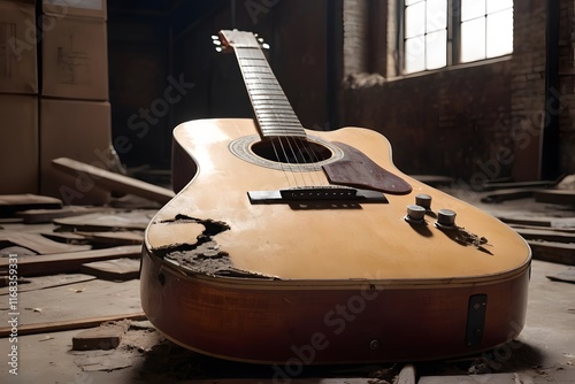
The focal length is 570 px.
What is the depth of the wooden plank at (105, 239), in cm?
292.7
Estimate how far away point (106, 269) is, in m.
2.377
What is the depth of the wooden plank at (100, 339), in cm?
144.9
